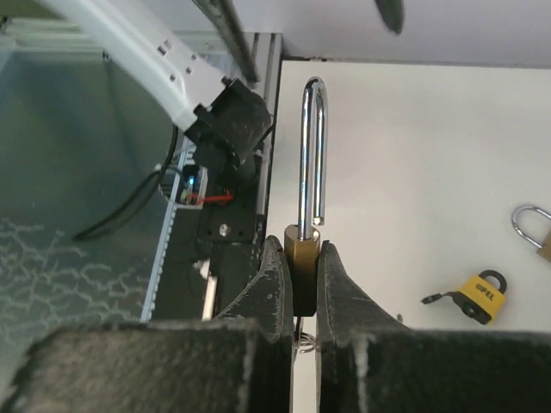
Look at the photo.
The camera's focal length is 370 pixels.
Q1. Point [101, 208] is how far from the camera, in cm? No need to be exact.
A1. 51 centimeters

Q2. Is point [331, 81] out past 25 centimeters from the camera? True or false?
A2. True

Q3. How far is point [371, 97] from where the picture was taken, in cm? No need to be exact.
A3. 59 centimeters

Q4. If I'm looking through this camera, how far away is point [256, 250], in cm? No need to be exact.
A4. 47 centimeters

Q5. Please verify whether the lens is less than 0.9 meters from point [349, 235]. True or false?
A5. True

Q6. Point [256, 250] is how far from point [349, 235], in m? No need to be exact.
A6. 0.12 meters

